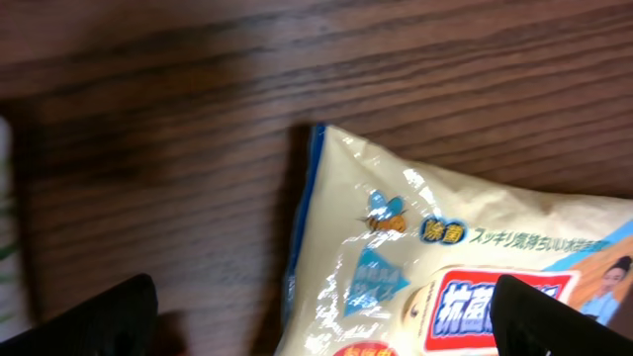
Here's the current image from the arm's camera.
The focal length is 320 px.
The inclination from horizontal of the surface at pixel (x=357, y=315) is 3°.
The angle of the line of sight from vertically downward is 24°.
